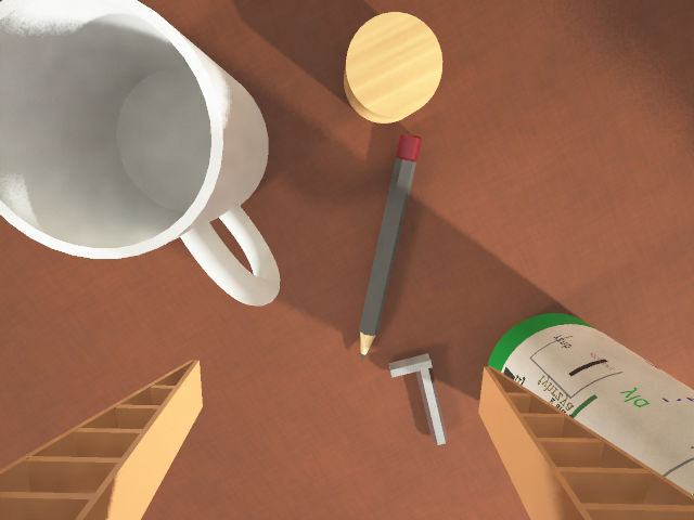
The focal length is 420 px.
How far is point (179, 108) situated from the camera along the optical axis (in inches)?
7.09

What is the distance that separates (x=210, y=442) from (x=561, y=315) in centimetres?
19.4

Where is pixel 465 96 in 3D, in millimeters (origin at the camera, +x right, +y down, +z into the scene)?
(53, -73, 187)

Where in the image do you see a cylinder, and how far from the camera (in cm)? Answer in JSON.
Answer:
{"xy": [392, 67], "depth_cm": 15.7}

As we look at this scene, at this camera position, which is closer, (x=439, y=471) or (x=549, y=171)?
(x=549, y=171)

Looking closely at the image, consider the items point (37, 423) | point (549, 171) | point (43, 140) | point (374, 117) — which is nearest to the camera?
point (43, 140)

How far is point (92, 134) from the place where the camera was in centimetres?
16.3

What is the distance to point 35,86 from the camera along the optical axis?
0.127m

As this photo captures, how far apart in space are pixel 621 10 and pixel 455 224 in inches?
4.54

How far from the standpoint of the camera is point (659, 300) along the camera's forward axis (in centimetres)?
21.4

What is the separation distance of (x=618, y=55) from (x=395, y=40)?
10.8cm

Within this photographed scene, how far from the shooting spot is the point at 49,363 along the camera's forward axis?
20.9 centimetres

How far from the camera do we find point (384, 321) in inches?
8.29

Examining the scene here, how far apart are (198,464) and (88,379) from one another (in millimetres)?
73

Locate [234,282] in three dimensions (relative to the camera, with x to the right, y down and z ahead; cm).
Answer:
(-3.5, 0.7, 13.0)

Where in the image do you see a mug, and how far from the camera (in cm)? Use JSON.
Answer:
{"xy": [127, 140], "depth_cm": 18.2}

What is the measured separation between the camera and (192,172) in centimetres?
18.6

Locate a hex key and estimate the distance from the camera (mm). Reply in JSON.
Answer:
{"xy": [426, 392], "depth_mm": 213}

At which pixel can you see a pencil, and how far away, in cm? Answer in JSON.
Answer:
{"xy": [388, 238], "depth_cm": 19.2}

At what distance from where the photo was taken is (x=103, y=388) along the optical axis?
21.3cm

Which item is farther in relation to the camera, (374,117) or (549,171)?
(549,171)
